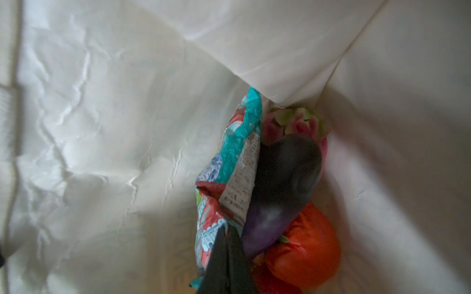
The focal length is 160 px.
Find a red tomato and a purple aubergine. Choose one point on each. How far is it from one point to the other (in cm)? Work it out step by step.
Red tomato: pixel (303, 261), depth ≈ 13.7 cm
Purple aubergine: pixel (290, 160), depth ≈ 12.1 cm
Offset in the image plane ≈ 8.2 cm
Depth offset = 13.7 - 12.1 = 1.6 cm
Straight-line distance = √(offset in the image plane² + depth offset²) = √(8.2² + 1.6²) = 8.4 cm
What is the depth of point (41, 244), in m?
0.114
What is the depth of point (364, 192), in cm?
13.5
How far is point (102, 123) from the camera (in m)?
0.094
